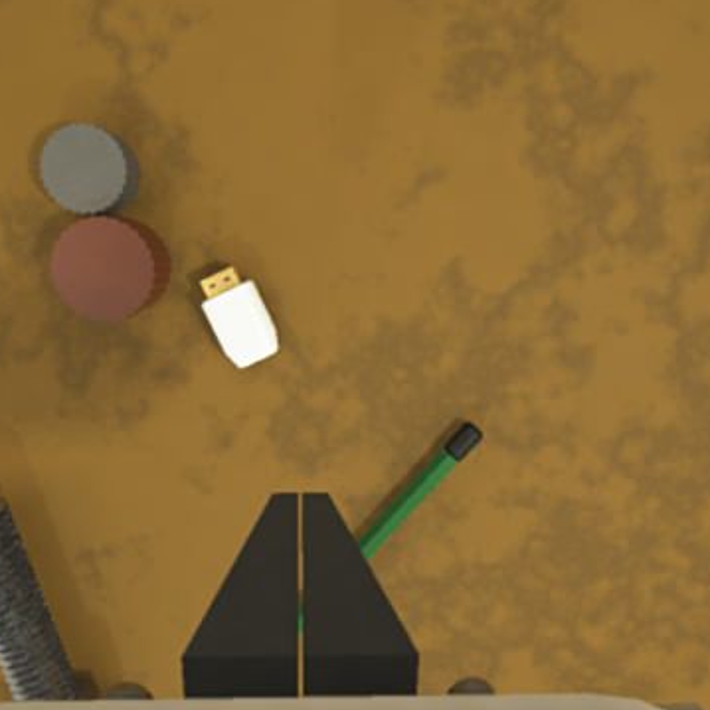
depth from camera for the cap seen at (109,267)
Tell me briefly.
Answer: Roughly 17 centimetres.
From the camera, how far is the plug seen at (238,317)? Tell me briefly.
Answer: Close to 18 centimetres.
I'd like the distance from the camera to the spot at (471,343). Tell me briefly.
Answer: 20 centimetres, roughly.
please estimate depth for the spot at (163,447)
Answer in a sentence.
Answer: The spot at (163,447) sits about 20 centimetres away.
How far away from the viewer does the pencil seen at (416,493) sit? Tell me briefly.
Answer: 20 centimetres.
Ranking the spot at (180,637) and the bolt seen at (12,606) by distance from the camera, which comes out farther? Answer in a sentence.
Answer: The spot at (180,637) is more distant.
